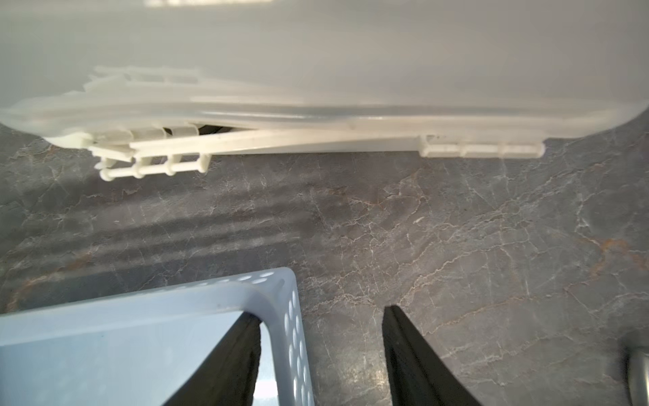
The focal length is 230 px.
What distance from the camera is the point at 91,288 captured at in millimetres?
173

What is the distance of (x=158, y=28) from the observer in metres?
0.06

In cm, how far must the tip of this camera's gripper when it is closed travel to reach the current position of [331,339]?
8.1

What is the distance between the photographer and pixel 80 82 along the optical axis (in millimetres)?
82

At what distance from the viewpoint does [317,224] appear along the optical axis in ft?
0.55

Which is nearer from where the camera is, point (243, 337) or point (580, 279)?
point (243, 337)

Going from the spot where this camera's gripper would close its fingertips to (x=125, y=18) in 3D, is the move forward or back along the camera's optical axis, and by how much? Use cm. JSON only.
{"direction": "back", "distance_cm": 3.8}

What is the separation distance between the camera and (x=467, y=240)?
6.34 inches

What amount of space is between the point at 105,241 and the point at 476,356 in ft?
0.93

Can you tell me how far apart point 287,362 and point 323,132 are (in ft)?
0.30

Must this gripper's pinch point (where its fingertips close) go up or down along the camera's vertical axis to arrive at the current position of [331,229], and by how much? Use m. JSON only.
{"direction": "up", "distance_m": 0.029}

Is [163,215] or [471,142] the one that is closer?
[471,142]

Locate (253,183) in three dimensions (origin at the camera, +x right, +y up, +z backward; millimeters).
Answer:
(-49, 10, -170)

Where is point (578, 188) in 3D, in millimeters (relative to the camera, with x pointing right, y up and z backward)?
(183, 5, -160)

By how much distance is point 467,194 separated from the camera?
0.16 metres

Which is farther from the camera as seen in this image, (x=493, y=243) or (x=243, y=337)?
(x=493, y=243)

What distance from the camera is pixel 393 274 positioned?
6.39 inches

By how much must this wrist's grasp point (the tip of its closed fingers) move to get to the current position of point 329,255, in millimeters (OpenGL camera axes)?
(6, 11, -70)

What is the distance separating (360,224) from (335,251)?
0.03 meters

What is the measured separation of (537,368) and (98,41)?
0.28m

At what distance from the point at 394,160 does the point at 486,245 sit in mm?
85

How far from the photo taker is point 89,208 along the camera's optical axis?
0.582 feet

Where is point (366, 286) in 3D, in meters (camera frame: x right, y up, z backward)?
(0.034, -0.060, -0.163)

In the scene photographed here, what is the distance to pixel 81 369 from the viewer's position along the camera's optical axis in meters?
0.17

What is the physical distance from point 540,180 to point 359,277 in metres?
0.14
